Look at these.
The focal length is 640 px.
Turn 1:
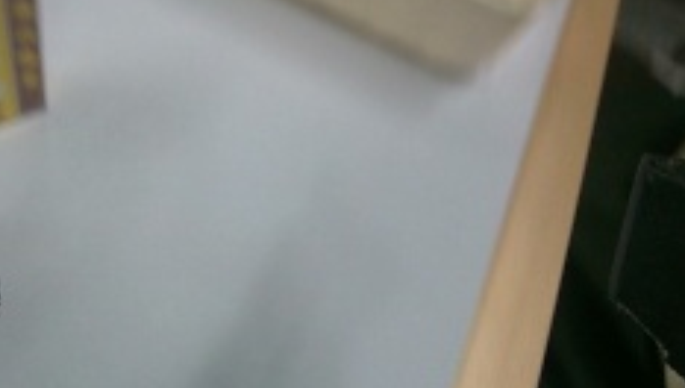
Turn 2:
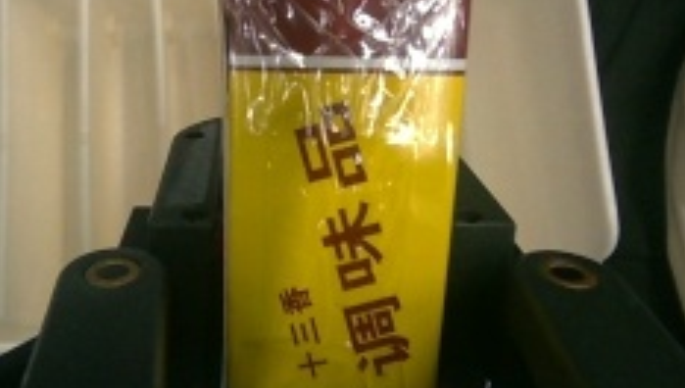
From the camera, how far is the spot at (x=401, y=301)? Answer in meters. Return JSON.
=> {"value_m": 0.079}
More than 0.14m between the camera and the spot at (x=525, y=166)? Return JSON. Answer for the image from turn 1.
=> {"value": true}
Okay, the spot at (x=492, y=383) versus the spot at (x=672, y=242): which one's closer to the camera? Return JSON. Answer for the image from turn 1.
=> {"value": "spot at (x=672, y=242)"}
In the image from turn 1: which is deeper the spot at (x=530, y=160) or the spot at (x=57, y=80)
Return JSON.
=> {"value": "spot at (x=530, y=160)"}
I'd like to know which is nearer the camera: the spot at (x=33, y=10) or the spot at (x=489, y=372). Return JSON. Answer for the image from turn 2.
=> {"value": "spot at (x=489, y=372)"}
